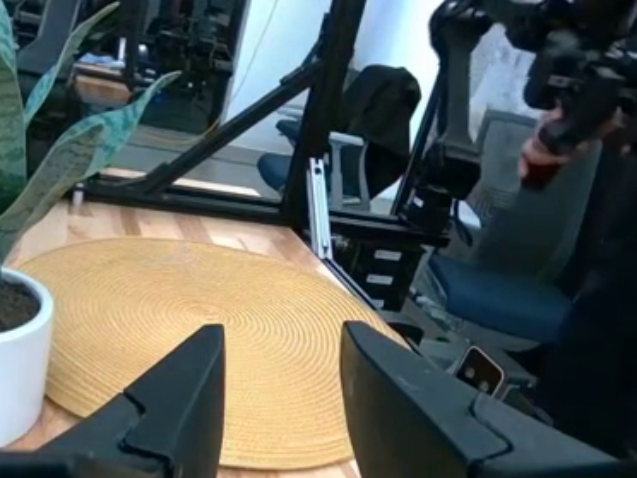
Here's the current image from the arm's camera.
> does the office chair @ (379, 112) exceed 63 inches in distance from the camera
Yes
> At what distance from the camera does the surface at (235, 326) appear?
Around 495 millimeters
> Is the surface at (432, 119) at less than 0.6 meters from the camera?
No
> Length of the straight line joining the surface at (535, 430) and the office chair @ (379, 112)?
Around 2817 millimeters
